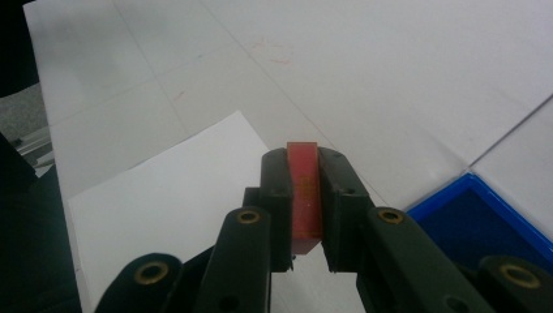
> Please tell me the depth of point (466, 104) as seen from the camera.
Approx. 228 mm.
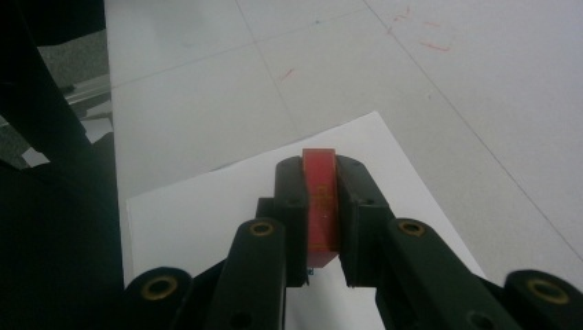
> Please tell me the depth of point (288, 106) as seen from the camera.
Approx. 185 mm.
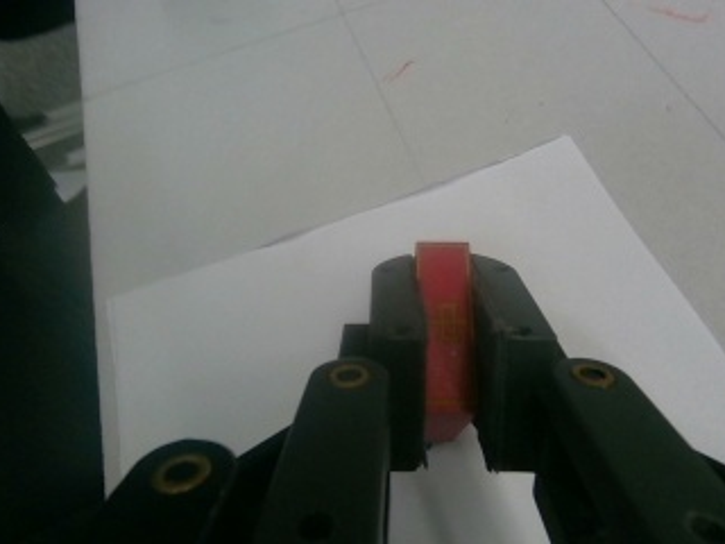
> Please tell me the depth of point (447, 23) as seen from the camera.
Approx. 183 mm.
